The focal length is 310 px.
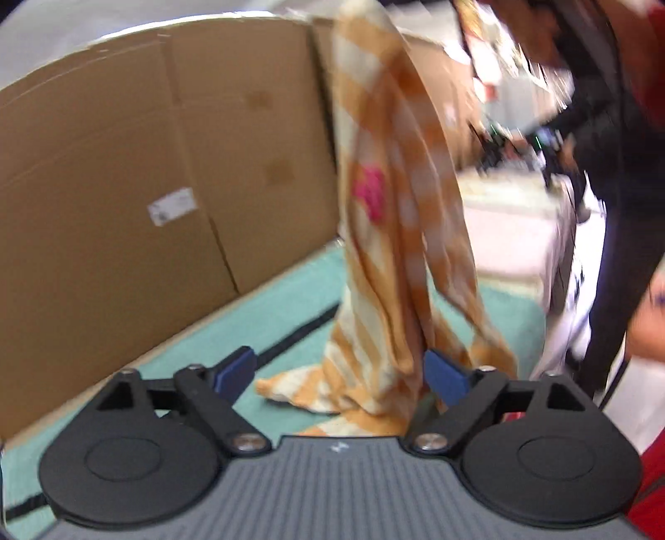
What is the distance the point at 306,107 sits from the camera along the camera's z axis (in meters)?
0.57

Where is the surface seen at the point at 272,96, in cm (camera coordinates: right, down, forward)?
(-12.8, -33.9, 50.6)

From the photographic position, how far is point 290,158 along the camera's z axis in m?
0.57

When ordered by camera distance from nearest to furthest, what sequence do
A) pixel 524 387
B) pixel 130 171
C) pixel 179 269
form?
pixel 524 387 < pixel 130 171 < pixel 179 269

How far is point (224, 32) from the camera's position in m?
0.40

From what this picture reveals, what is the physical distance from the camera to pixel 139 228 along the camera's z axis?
0.41 m

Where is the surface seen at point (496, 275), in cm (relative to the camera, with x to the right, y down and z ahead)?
(30.4, -0.1, 55.6)

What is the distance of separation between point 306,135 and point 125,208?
0.37 m

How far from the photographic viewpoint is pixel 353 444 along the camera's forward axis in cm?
6.1

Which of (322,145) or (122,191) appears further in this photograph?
(322,145)

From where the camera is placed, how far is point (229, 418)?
0.07 metres

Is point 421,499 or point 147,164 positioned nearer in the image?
point 421,499

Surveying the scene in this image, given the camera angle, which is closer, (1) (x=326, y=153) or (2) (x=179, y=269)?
(2) (x=179, y=269)

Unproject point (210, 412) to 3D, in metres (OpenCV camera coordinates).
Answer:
(-0.034, 0.036, 0.071)

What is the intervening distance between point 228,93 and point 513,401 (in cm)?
56.9

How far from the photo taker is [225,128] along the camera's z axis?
465 millimetres

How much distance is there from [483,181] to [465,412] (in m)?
1.18

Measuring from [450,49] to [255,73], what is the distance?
1.01 metres

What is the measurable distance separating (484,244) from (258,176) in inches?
19.98

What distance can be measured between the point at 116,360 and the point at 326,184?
1.806 ft

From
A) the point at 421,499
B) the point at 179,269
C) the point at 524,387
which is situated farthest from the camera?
the point at 179,269

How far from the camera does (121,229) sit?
39.3cm

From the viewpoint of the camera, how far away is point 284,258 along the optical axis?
62.4 centimetres
